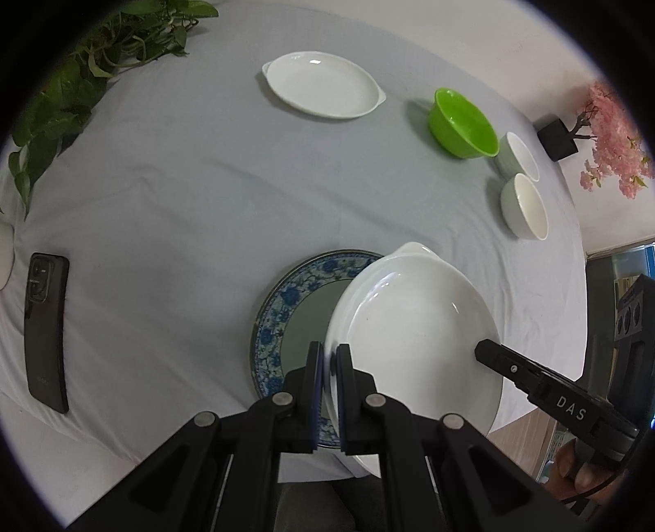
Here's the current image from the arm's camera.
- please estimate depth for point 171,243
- 18.3 centimetres
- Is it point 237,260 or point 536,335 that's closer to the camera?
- Point 237,260
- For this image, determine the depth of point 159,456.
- 4.5 centimetres
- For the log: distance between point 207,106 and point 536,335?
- 57.0 centimetres
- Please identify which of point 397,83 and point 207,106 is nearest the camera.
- Point 207,106
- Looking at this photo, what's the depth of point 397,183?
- 25.5 centimetres
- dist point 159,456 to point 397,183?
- 28.8 centimetres
